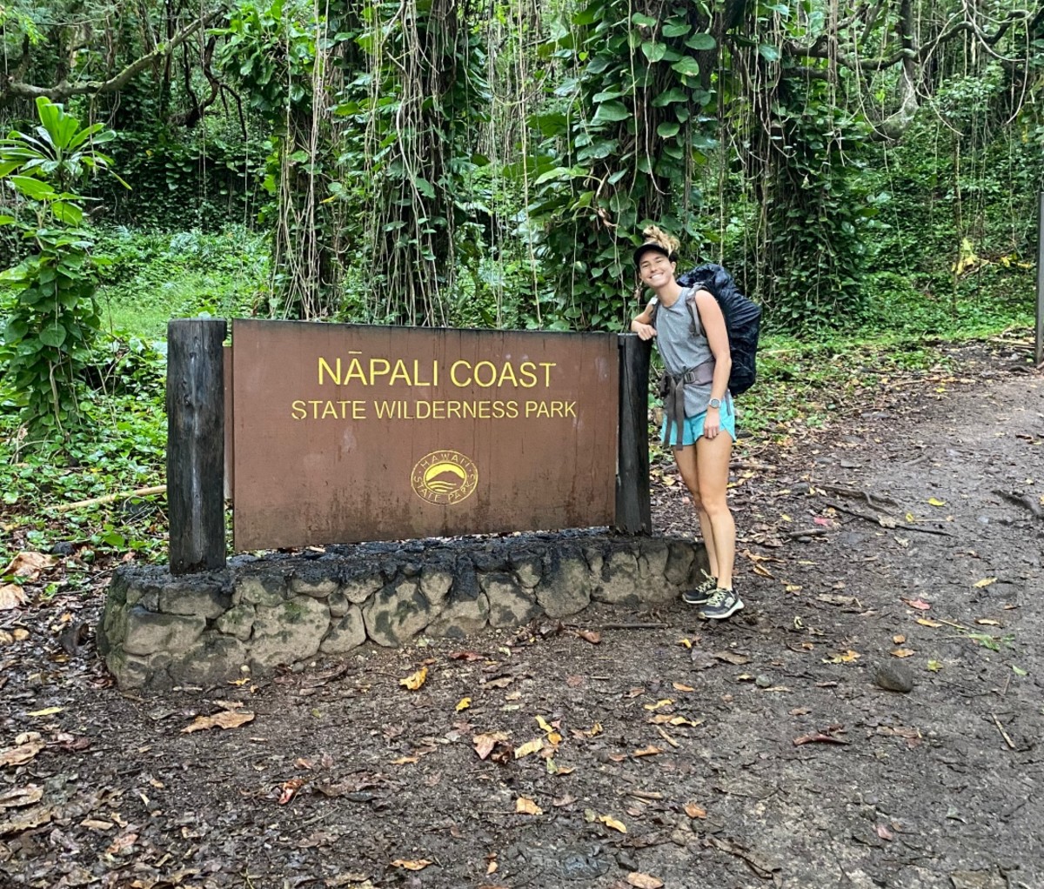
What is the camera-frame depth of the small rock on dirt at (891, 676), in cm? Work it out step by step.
Edges: (874, 678), (913, 678)
Real size parallel to the image plane ~ 15.2 cm
Apparent size = 913 - 874 = 39 px
Focal length ~ 800 px
Distance from the camera = focal length * real size / apparent size = 800 * 15.2 / 39 = 311.8 cm
